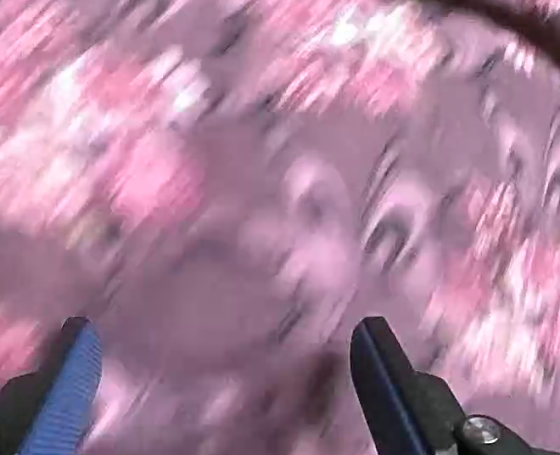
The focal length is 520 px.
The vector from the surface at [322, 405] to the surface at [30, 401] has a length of 72 millimetres.
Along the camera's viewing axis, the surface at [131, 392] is 113 millimetres out.
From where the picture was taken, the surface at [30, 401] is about 81 millimetres away.
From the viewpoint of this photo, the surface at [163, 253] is 119 millimetres away.
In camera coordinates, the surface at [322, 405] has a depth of 126 millimetres.
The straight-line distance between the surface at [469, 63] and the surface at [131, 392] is 142 millimetres.
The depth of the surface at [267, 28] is 139 millimetres.
